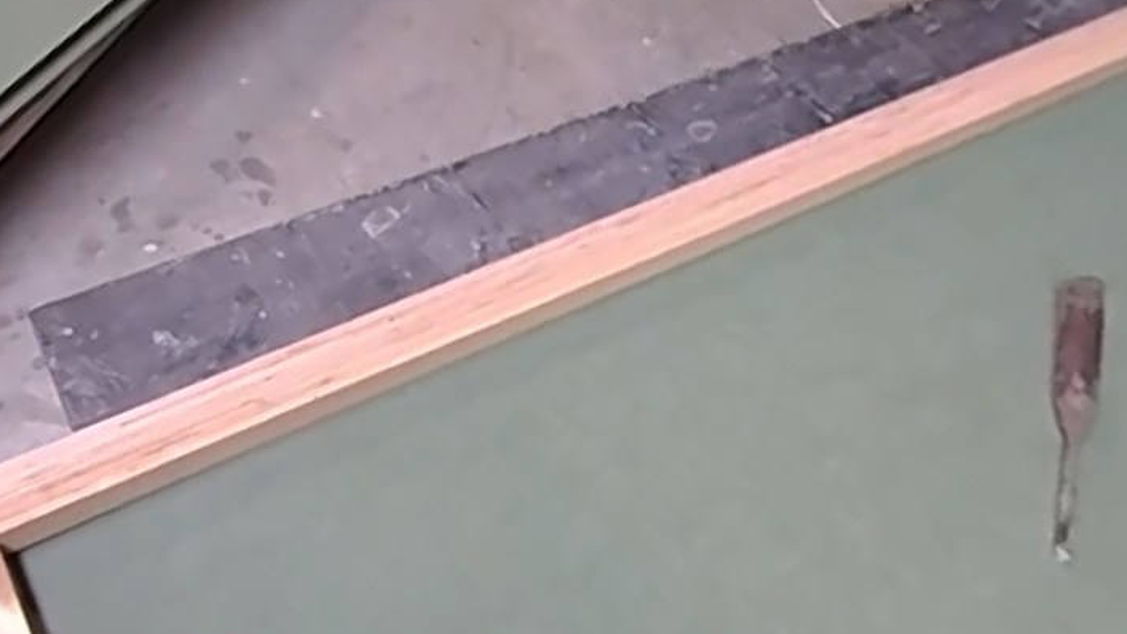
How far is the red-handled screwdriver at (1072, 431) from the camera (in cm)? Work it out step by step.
Opposite edges: (1081, 277), (1064, 560)
Real span across the line of sight ≈ 20.4 cm
Apparent span = √((1081 - 1064)² + (560 - 277)²) = 284 px
Focal length ≈ 1090 px
Distance = focal length × real span / apparent span = 1090 × 20.4 / 284 = 78.3 cm
